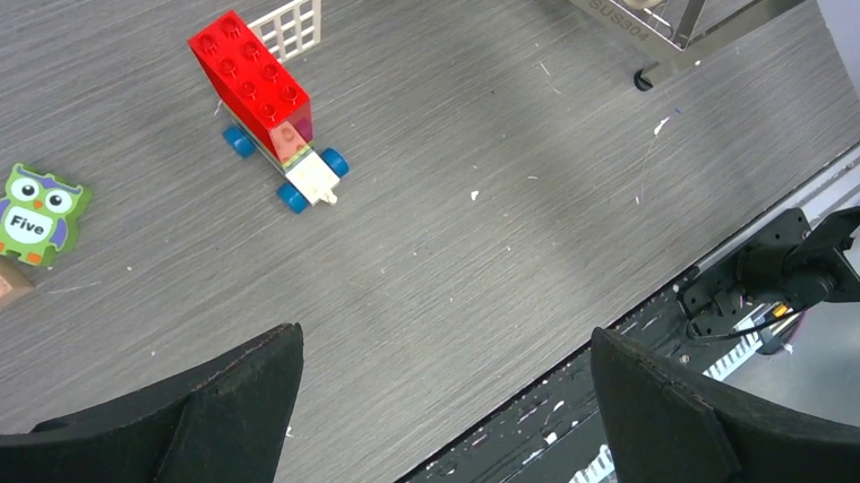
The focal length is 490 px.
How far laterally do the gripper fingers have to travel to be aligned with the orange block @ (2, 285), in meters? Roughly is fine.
Probably 0.33 m left.
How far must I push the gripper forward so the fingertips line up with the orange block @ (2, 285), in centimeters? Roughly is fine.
Approximately 14 cm.
